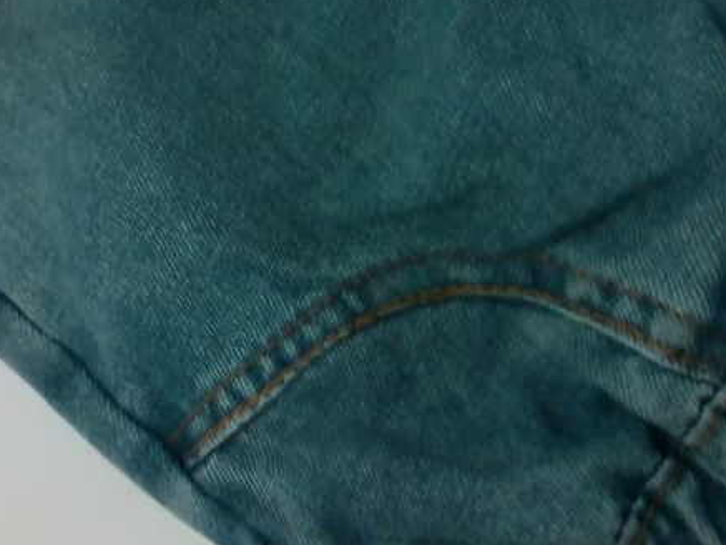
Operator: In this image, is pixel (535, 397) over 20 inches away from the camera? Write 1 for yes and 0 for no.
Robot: 0
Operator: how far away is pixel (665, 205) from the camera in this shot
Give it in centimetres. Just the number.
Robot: 19.7
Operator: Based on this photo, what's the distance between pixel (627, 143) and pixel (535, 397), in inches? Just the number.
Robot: 2.1
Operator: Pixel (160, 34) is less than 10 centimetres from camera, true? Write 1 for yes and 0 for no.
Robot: 0
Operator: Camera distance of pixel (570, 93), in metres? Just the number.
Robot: 0.200
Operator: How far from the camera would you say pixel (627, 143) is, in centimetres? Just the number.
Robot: 19.8
